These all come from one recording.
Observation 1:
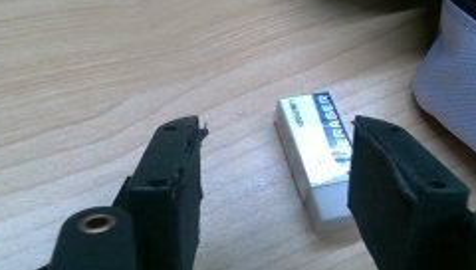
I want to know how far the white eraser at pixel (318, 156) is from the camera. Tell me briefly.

About 12.8cm from the camera.

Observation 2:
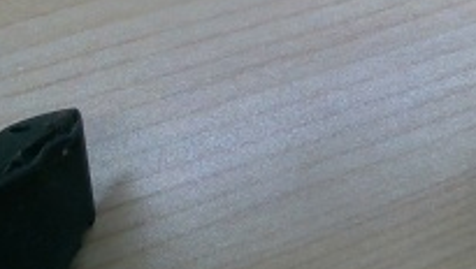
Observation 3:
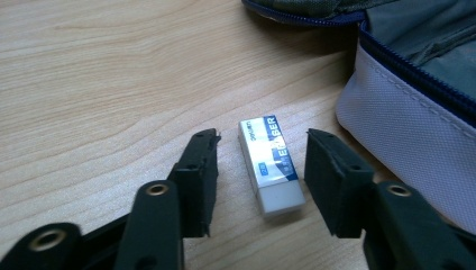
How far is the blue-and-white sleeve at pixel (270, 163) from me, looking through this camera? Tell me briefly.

Roughly 10.2cm.

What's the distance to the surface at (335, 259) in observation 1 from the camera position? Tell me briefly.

Maybe 12.2cm.

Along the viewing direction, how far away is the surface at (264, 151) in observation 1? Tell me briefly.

Maybe 14.1cm.

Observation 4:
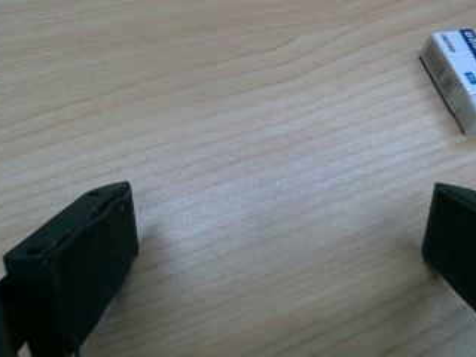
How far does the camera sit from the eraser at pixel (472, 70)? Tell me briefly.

I'd say 11.4cm.

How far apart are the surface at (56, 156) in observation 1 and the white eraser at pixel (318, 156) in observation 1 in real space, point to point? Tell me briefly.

That's roughly 8.2cm.

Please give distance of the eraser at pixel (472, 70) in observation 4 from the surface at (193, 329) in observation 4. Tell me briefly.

Straight line: 12.9cm.

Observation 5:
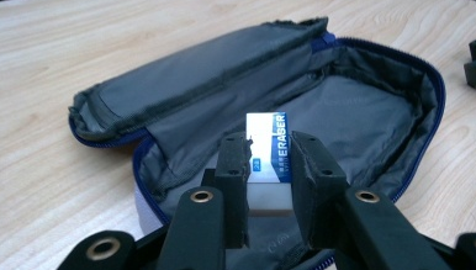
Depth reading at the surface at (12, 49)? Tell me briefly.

Maybe 27.5cm.

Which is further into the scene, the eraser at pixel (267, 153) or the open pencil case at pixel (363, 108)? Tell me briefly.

The farther one is the open pencil case.

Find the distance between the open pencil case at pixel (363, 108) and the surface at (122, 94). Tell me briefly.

About 18.6cm apart.

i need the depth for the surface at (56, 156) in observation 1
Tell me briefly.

I'd estimate 13.6cm.

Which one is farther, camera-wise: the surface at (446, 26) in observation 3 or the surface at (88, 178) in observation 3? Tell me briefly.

The surface at (446, 26) in observation 3 is further away.

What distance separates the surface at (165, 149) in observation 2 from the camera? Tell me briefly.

Its depth is about 10.4cm.

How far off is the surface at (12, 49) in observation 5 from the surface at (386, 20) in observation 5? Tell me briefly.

It's about 43.0cm.

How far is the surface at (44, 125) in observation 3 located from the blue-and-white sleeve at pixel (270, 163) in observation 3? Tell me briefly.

Roughly 11.4cm in a straight line.

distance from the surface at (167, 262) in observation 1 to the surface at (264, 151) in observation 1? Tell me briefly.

Around 7.1cm, point to point.

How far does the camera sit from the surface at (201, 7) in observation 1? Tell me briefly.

I'd estimate 17.8cm.

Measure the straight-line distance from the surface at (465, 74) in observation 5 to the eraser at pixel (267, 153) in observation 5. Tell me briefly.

Roughly 27.2cm.

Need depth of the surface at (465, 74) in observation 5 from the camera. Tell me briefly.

Looks like 25.7cm.

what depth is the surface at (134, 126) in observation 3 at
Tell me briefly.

About 12.3cm.

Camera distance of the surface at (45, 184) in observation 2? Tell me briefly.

Around 7.5cm.

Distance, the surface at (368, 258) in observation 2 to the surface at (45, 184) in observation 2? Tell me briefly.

5.7cm or so.

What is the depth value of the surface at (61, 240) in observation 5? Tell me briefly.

15.4cm or so.

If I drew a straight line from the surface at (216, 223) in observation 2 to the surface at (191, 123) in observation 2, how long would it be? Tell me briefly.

They're about 2.2cm apart.

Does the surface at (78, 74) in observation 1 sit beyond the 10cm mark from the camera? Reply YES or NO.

YES.

